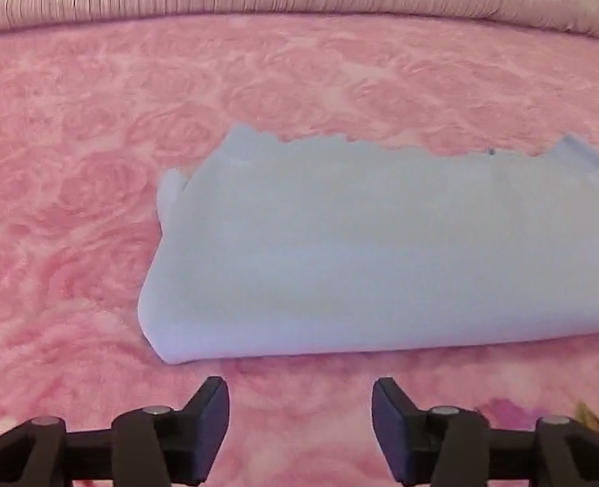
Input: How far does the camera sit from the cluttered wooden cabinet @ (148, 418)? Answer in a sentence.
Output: I don't see the cluttered wooden cabinet anywhere in the frame.
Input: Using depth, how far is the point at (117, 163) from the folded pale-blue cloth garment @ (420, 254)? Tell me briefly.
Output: Best guess: 0.283 metres.
